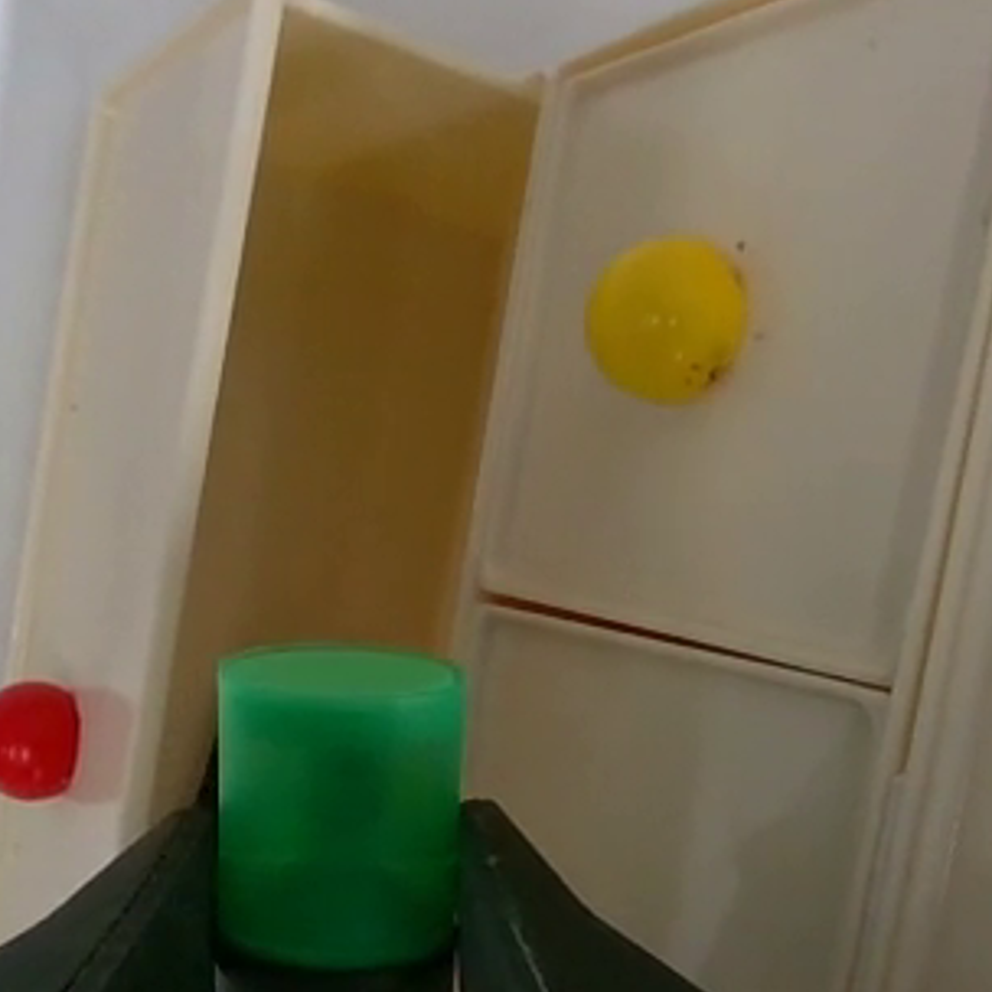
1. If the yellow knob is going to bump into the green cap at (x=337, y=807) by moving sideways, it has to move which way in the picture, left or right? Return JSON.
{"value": "left"}
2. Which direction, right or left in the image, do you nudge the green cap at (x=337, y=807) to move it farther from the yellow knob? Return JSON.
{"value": "left"}
